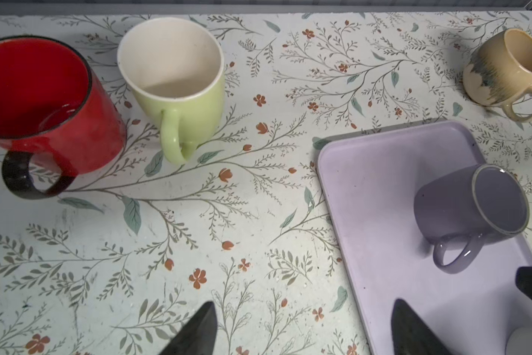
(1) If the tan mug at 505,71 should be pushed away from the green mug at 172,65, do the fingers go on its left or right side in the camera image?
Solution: left
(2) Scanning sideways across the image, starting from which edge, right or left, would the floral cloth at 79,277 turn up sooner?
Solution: left
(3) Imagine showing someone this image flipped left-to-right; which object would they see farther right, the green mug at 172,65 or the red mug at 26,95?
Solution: the red mug
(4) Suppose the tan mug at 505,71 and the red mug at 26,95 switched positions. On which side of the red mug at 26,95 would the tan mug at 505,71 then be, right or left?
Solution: left
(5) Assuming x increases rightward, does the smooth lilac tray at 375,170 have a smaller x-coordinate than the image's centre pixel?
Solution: no
